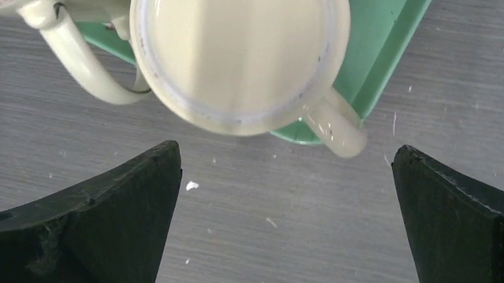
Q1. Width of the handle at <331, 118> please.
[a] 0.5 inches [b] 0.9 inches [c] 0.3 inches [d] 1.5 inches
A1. b

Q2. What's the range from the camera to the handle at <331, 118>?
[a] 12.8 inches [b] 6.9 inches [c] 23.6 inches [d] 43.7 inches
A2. b

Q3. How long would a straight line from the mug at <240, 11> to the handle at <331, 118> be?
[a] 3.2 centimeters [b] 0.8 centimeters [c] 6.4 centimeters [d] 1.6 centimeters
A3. c

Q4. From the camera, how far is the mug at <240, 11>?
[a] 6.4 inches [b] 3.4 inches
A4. a

